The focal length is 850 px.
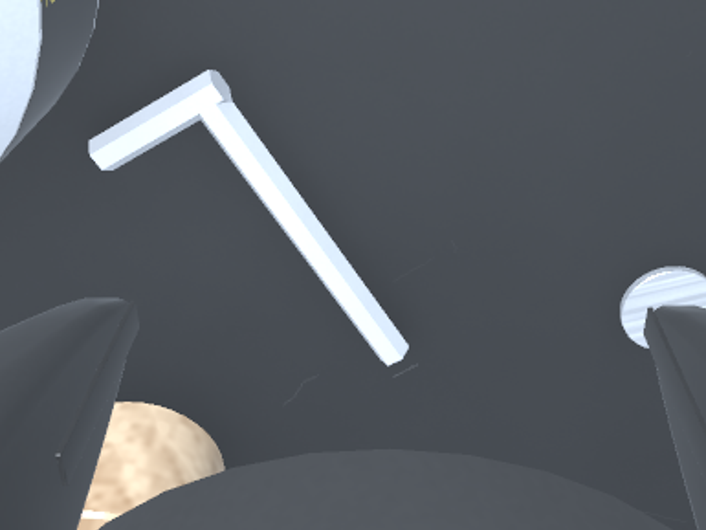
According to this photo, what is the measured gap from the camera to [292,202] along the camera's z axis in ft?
0.498

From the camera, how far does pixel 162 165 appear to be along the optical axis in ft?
0.507

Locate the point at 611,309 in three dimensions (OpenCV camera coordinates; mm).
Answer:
(51, 9, 168)

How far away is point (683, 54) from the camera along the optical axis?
0.139 metres

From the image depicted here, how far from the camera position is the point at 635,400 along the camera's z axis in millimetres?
180

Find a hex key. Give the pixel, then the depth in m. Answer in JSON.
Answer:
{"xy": [263, 180], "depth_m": 0.149}

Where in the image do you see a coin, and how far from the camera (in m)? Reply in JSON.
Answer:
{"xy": [661, 292], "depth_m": 0.163}

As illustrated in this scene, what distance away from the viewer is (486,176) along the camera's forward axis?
0.153 m

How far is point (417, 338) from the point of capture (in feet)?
0.568

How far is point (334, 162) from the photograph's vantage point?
0.153 metres

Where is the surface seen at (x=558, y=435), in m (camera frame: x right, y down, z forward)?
(0.045, 0.037, 0.186)

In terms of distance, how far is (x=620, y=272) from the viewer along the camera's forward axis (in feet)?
0.535

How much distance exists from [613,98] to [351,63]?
4.6cm
